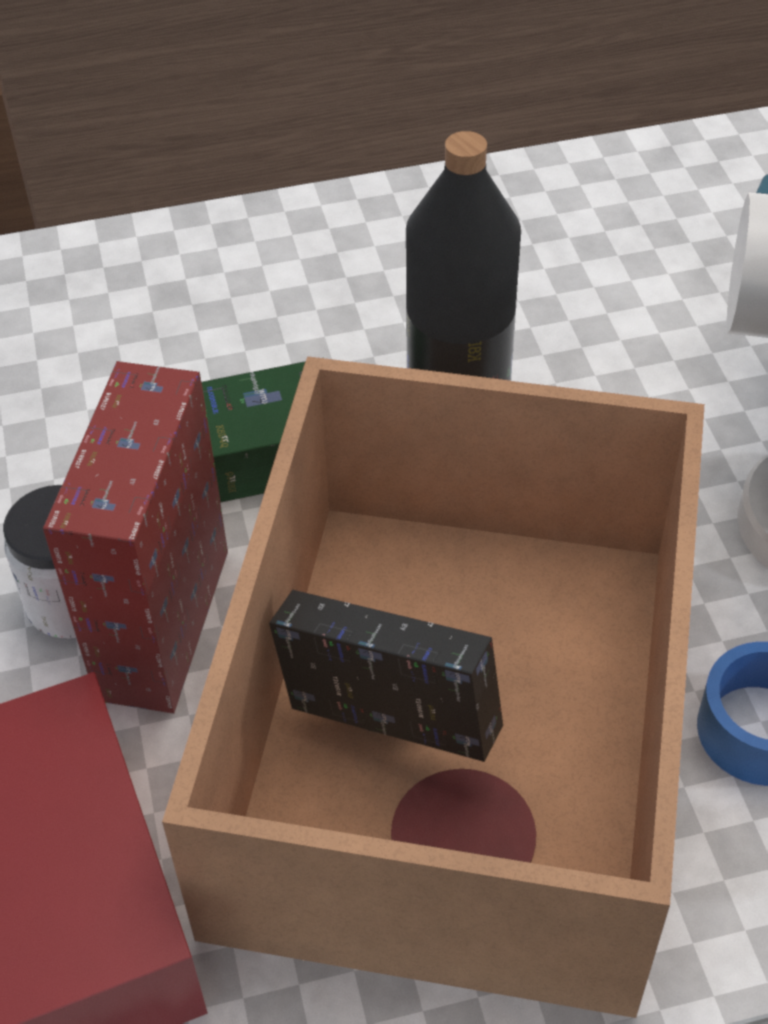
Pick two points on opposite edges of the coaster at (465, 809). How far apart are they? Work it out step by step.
Physical size ≈ 9.6 cm
Edge pixels: (401, 799), (534, 821)
Size in the image = √((534 − 401)² + (821 − 799)²) = 135 px
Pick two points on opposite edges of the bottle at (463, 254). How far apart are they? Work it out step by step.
Physical size ≈ 8.5 cm
Edge pixels: (406, 250), (519, 258)
Size in the image = √((519 − 406)² + (258 − 250)²) = 113 px
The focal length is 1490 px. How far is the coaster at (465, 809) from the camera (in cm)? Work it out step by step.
Depth = focal length × physical size / size in the image = 1490 × 9.6 / 135 = 106.0 cm
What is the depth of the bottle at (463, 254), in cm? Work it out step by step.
Depth = focal length × physical size / size in the image = 1490 × 8.5 / 113 = 112.1 cm
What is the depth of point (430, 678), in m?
0.99
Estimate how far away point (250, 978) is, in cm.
100.0
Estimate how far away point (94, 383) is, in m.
1.36
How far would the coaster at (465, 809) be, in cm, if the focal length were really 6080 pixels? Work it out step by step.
Depth = focal length × physical size / size in the image = 6080 × 9.6 / 135 = 432.4 cm
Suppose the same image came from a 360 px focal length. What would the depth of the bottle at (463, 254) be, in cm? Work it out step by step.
Depth = focal length × physical size / size in the image = 360 × 8.5 / 113 = 27.1 cm
